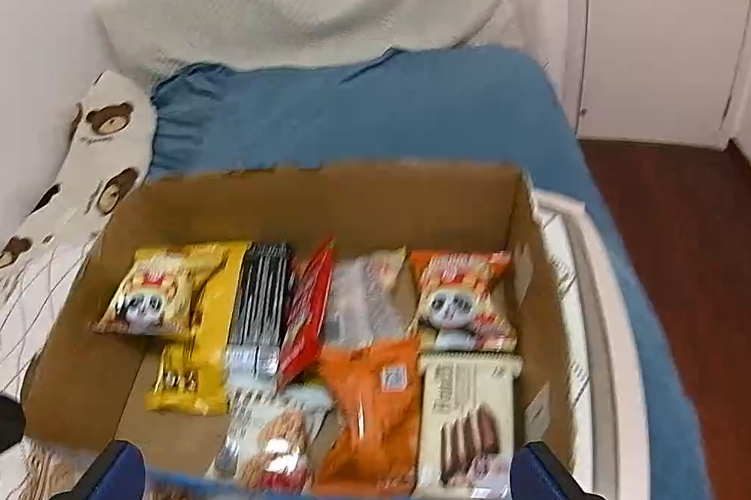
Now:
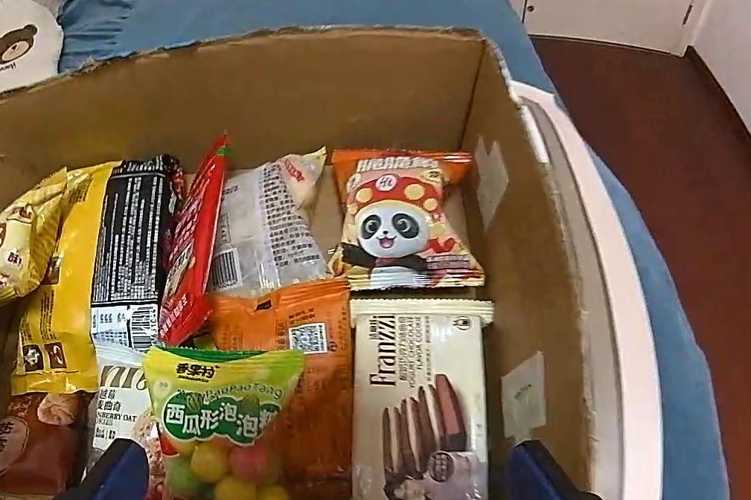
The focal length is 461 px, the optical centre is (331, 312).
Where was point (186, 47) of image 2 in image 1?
[310, 170]
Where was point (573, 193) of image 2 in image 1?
[588, 282]
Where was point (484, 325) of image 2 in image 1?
[514, 373]
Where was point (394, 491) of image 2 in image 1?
[447, 481]
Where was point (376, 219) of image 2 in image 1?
[441, 300]
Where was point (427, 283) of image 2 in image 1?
[476, 344]
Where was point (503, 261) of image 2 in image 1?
[528, 330]
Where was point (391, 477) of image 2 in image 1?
[445, 472]
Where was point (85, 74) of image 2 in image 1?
[232, 177]
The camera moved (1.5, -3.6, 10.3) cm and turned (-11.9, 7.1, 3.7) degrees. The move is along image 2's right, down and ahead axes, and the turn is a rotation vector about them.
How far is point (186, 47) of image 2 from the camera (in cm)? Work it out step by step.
Same point in image 1: (310, 170)
Lens distortion: too large to triangulate
Depth by eye ~ 22.4 cm
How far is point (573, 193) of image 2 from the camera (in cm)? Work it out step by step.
Same point in image 1: (588, 282)
Lens distortion: too large to triangulate
Depth by eye ~ 28.5 cm
